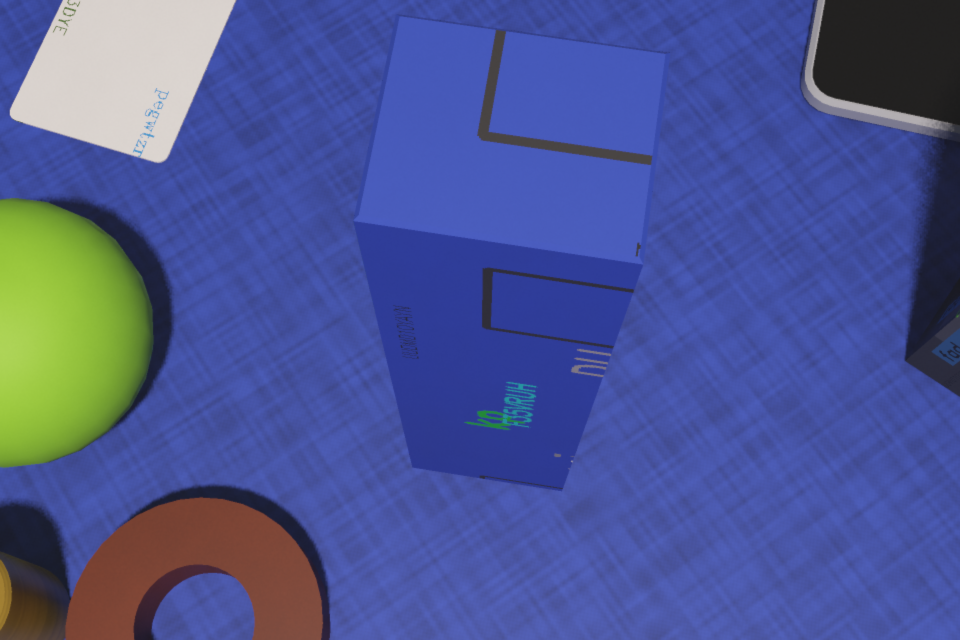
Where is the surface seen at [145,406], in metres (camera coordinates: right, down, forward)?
(-0.099, 0.026, 0.369)

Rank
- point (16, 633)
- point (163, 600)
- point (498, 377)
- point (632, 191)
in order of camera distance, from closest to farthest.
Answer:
1. point (632, 191)
2. point (498, 377)
3. point (16, 633)
4. point (163, 600)

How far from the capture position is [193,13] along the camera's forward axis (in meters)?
0.410

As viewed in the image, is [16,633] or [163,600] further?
[163,600]

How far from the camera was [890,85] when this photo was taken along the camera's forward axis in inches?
15.51

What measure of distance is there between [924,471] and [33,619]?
250 millimetres

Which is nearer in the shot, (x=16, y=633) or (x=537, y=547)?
(x=16, y=633)

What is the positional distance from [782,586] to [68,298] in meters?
0.209

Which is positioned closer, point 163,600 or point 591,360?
point 591,360

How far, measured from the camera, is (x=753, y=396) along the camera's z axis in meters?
0.371

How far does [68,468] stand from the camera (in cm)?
36.3

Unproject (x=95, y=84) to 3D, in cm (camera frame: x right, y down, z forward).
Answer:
(-12.4, -7.6, 40.2)

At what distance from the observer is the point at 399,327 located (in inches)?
9.25

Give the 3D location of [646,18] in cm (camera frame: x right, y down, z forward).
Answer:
(5.5, -9.9, 41.1)

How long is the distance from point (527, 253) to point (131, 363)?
175 mm

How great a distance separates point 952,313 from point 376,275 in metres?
0.200

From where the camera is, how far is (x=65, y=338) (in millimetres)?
313

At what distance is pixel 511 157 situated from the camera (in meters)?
0.190

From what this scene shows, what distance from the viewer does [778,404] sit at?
0.370m

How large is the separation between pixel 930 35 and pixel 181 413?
263mm

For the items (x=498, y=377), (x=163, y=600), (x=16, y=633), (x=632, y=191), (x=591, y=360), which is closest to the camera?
(x=632, y=191)

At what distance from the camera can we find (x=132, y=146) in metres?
0.395

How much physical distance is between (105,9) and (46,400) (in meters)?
0.156
